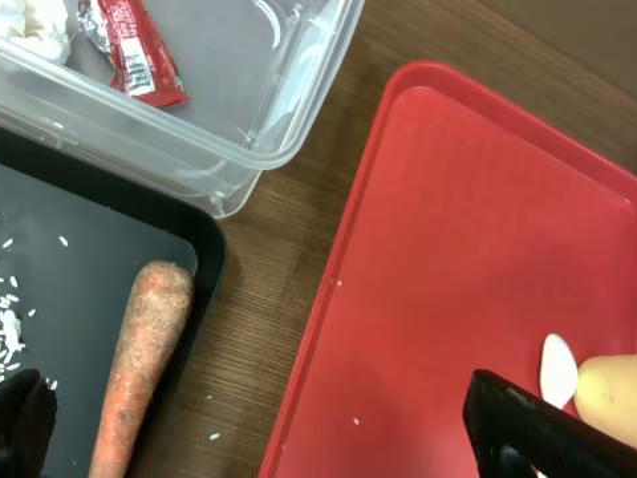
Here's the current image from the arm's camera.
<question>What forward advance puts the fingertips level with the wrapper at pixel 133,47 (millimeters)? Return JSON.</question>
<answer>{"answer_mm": 223}</answer>
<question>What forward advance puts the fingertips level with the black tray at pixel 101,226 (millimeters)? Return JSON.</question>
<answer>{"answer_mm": 167}</answer>
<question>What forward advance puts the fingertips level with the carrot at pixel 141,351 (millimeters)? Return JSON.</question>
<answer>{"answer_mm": 107}</answer>
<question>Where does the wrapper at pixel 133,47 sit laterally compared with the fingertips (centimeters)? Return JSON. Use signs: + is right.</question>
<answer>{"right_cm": -7.8}</answer>
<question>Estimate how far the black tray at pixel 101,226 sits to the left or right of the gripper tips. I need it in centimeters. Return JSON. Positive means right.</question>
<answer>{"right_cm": -9.5}</answer>
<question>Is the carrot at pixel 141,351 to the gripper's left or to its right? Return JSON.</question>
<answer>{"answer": "left"}</answer>
